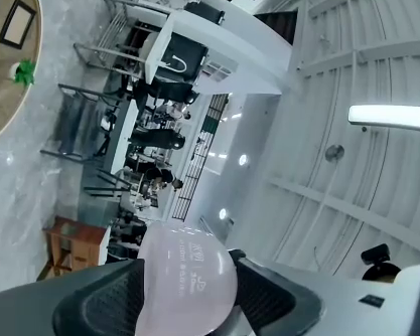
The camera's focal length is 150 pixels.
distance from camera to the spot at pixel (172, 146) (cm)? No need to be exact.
Roughly 192 centimeters.
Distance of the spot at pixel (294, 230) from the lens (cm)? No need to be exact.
Roughly 175 centimeters.
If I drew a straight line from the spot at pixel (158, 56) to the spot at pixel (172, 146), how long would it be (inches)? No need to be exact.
Roughly 42 inches.
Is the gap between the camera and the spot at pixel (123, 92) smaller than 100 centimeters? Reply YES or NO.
NO.
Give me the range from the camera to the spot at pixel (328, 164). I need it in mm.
Roughly 1639 millimeters.
